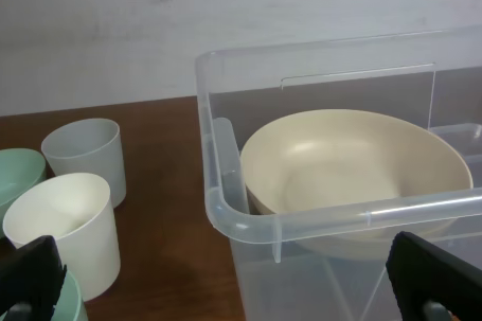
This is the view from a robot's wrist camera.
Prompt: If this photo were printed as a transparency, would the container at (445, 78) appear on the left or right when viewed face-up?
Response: Right.

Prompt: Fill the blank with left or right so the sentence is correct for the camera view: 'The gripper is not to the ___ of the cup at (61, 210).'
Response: Left.

